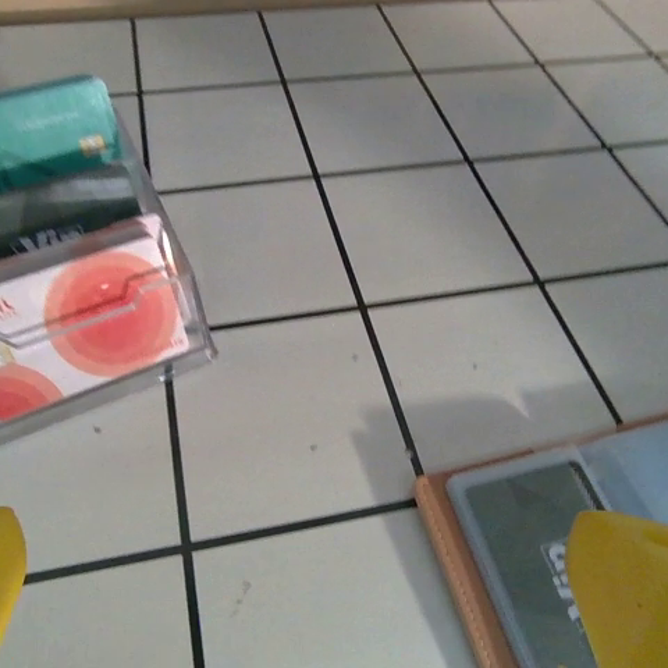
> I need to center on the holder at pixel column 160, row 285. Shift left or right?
left
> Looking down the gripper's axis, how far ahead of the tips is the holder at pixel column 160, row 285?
About 14.4 cm.
